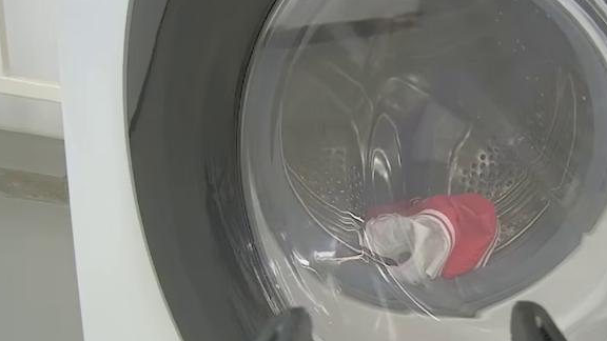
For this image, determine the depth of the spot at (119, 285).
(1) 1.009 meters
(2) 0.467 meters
2
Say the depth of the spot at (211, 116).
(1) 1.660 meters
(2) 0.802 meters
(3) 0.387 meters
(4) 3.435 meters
3
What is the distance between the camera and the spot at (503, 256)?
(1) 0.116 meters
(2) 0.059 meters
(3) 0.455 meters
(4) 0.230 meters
3
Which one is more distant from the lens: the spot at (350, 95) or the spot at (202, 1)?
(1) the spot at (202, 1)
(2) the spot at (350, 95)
2
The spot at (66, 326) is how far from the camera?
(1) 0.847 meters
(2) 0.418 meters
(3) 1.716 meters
1
